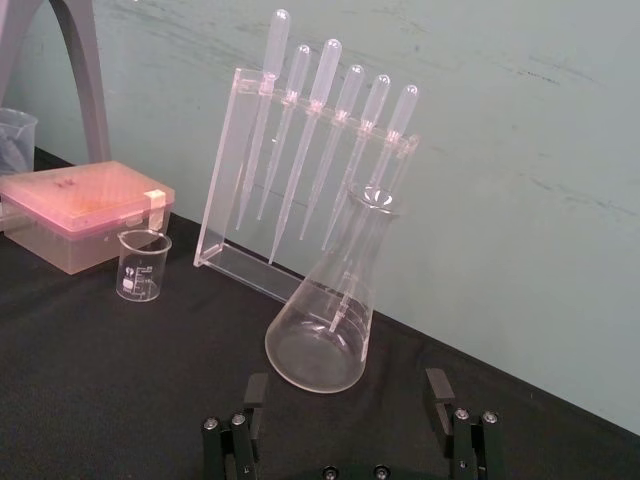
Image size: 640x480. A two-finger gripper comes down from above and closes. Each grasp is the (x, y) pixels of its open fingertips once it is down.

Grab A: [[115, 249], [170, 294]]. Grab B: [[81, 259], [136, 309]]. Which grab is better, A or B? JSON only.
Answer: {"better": "A", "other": "slips"}

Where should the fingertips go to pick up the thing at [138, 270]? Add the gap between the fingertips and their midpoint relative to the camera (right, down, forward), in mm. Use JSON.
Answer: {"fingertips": [[106, 268], [174, 273]], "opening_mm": 52, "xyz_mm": [-152, 21, 327]}

